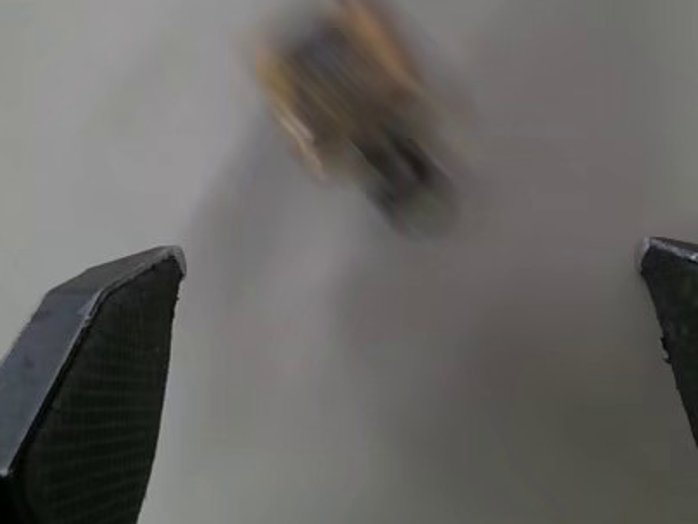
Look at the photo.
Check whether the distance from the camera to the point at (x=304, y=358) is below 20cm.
yep
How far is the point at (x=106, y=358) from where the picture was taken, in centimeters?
7.4cm or so.
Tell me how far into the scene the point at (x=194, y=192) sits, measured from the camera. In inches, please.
Depth: 4.5in.
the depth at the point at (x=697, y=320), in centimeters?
About 8.4cm.
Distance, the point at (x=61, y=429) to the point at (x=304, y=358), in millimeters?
~48mm
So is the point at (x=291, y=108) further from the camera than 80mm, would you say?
yep
